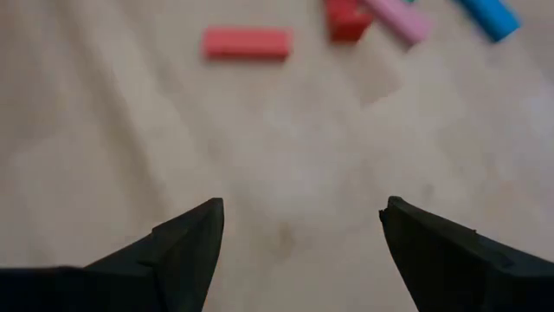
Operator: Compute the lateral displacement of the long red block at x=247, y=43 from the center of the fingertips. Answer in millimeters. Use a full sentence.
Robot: Measured left/right from the fingertips, the long red block at x=247, y=43 sits 39 millimeters left.
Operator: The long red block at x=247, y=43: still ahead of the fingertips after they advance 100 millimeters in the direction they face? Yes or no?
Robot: yes
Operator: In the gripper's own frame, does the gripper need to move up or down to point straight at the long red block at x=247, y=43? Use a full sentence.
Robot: For pointing at the long red block at x=247, y=43, the required vertical shift in the tool frame is up.
